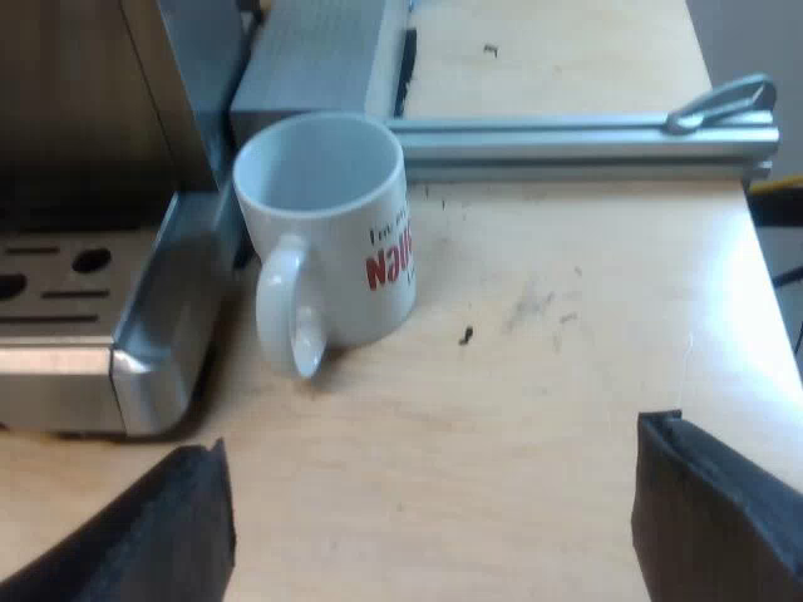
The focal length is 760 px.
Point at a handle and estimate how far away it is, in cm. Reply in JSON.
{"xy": [291, 331], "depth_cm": 34.4}
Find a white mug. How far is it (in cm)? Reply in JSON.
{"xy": [319, 176], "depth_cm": 41.1}
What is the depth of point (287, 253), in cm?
34.1
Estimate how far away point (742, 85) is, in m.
0.463
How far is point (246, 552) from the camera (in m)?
0.335
